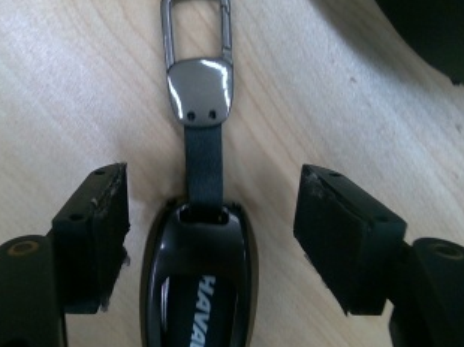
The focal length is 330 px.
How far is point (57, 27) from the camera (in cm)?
10.6
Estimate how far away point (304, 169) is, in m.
0.11
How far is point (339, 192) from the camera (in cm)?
7.8
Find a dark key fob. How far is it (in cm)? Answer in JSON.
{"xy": [199, 283], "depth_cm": 10.6}
